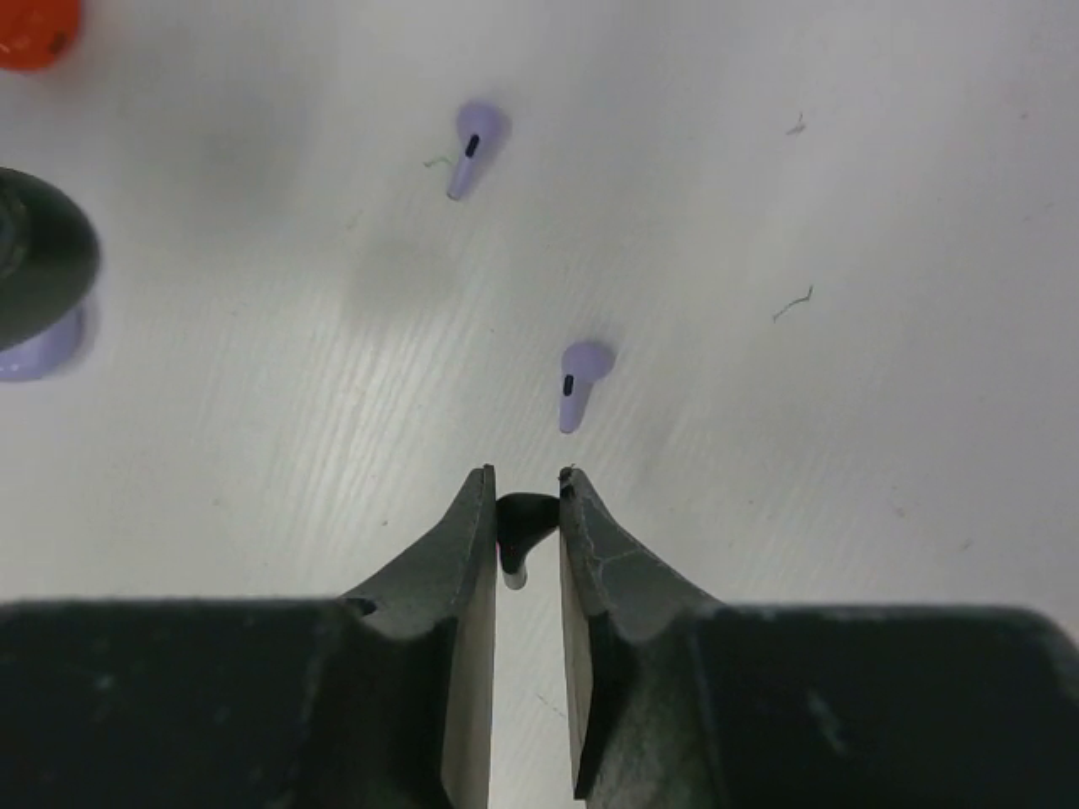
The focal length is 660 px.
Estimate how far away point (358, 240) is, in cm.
24.3
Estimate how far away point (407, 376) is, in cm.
24.7
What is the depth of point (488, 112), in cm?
22.9
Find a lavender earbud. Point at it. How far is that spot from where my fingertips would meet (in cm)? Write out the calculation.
Where the fingertips would meet: at (531, 481), depth: about 14.9 cm
Lavender earbud: at (481, 122), depth: about 22.8 cm
Forward = object depth - fingertip depth = 22.8 - 14.9 = 7.9 cm
Right of the fingertips: about -1.8 cm
Down from the fingertips: about -11.6 cm
Total distance = sqrt(forward^2 + right^2 + down^2) = sqrt(7.9^2 + (-1.8)^2 + (-11.6)^2) = 14.1 cm
